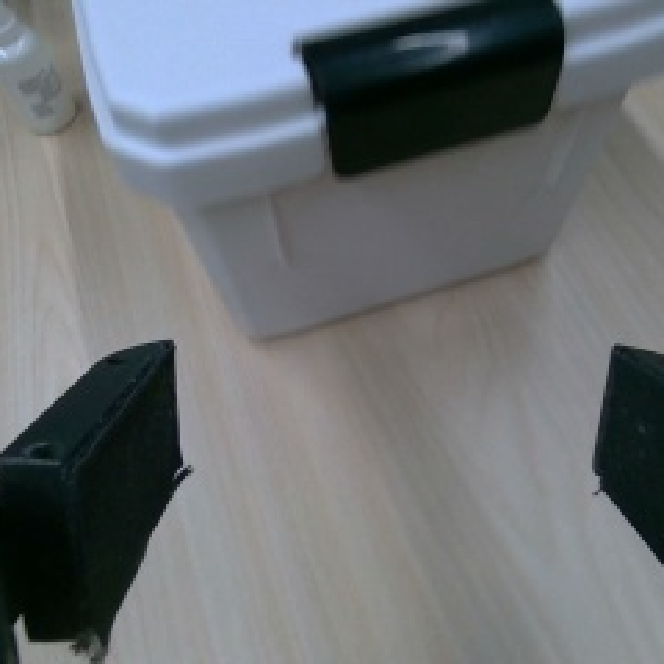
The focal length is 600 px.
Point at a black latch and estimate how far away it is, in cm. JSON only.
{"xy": [430, 81], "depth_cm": 15.1}
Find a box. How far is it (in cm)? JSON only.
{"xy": [363, 136], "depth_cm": 15.8}
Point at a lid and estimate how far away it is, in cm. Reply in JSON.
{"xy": [208, 112], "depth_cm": 14.9}
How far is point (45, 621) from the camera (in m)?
0.068
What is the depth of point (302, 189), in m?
0.188
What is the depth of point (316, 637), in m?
0.225
